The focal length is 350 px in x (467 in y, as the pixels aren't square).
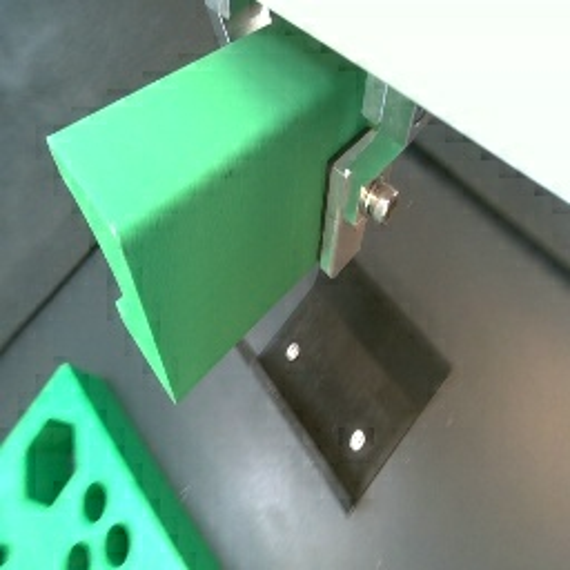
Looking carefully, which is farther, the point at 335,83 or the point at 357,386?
the point at 357,386

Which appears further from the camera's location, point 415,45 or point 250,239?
point 250,239

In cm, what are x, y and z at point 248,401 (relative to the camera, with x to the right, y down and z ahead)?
(-2.7, 7.6, 31.0)

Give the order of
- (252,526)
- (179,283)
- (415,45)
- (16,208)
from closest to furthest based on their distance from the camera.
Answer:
(415,45) → (179,283) → (252,526) → (16,208)

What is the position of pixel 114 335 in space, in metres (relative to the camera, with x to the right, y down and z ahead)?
(-0.170, 0.037, 0.361)

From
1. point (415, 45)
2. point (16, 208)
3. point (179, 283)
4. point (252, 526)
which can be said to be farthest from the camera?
point (16, 208)

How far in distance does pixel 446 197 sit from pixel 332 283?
128mm

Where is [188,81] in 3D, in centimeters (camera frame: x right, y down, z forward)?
(-2.7, -4.7, 10.4)

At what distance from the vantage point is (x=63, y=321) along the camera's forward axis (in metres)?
0.380

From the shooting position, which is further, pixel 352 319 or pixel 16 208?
pixel 16 208

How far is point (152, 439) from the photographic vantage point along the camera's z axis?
1.046 ft

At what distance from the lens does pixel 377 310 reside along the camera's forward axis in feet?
0.913

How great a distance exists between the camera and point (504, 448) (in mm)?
258

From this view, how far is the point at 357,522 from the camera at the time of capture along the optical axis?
264 mm

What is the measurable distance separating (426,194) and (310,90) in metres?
0.263

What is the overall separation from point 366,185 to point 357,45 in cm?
5.1

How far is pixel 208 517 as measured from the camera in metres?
0.288

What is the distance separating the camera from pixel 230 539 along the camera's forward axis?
28.0 cm

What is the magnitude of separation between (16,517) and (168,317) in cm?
27.8

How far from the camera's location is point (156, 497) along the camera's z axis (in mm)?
271

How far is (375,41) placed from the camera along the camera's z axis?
72 mm

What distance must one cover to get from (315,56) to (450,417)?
24.1 cm

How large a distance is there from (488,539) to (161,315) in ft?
0.874
